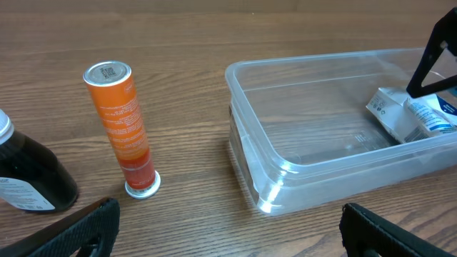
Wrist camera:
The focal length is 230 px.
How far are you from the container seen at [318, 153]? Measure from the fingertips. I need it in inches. 8.8 in.
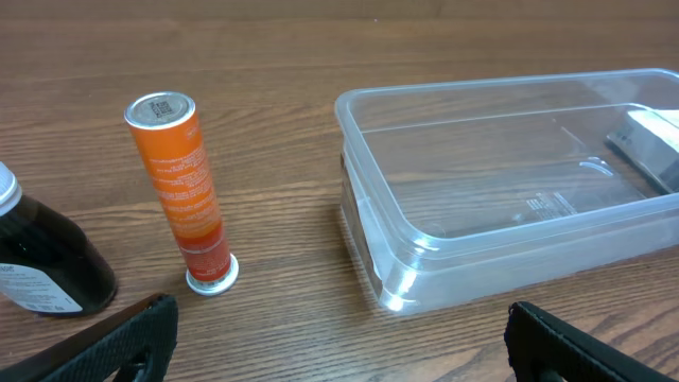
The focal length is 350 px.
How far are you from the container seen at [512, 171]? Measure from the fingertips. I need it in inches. 12.1 in.
